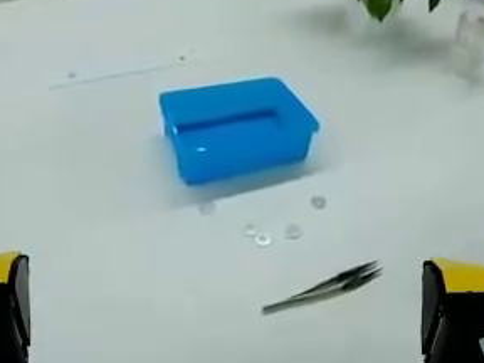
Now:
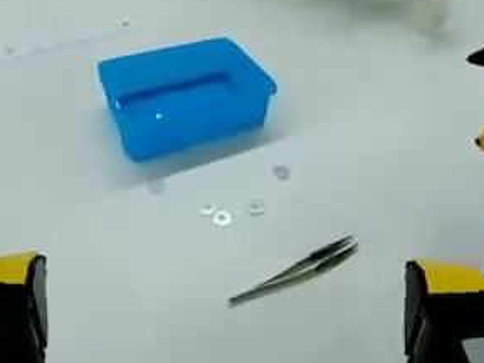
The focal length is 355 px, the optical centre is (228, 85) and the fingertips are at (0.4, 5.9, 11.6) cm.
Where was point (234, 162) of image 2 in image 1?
[277, 190]
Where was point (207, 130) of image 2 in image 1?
[254, 160]
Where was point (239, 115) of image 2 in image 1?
[283, 148]
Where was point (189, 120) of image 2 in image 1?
[238, 150]
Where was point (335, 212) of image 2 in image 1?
[367, 240]
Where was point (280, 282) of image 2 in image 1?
[309, 297]
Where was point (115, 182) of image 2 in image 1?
[166, 202]
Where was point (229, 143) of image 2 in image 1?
[273, 173]
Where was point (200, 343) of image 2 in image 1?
[234, 346]
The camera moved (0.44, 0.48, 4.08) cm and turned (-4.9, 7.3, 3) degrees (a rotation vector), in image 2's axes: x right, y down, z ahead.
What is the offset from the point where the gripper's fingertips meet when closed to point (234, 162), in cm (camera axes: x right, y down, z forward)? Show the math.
In image 1: (277, 190)
Lens distortion: small
With the camera's turn undone = (277, 190) rotated by (4.9, -7.3, -3) degrees = (235, 155)
Shift in y = 155 - 162 = -7 px, too small to triangulate
Estimated depth ~ 35.3 cm
Right of the camera = (x - centre x) * depth / focal length = (234 - 228) * 35.3 / 355 = 0.6 cm
Down from the camera = (y - centre y) * depth / focal length = (162 - 85) * 35.3 / 355 = 7.7 cm
From the fingertips = (right, down, depth) - fingertips = (0.6, 7.7, 35.3) - (0.4, 5.9, 11.6) = (0.2, 1.8, 23.7) cm
Between the fingers? no
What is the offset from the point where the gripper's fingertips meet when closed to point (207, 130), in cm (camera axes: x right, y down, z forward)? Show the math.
In image 1: (254, 160)
Lens distortion: small
With the camera's turn undone = (254, 160) rotated by (4.9, -7.3, -3) degrees = (212, 128)
Shift in x = 212 - 207 = 5 px, too small to triangulate
Estimated depth ~ 35.9 cm
Right of the camera = (x - centre x) * depth / focal length = (207 - 228) * 35.9 / 355 = -2.1 cm
Down from the camera = (y - centre y) * depth / focal length = (130 - 85) * 35.9 / 355 = 4.6 cm
From the fingertips = (right, down, depth) - fingertips = (-2.1, 4.6, 35.9) - (0.4, 5.9, 11.6) = (-2.5, -1.3, 24.3) cm
Between the fingers? no
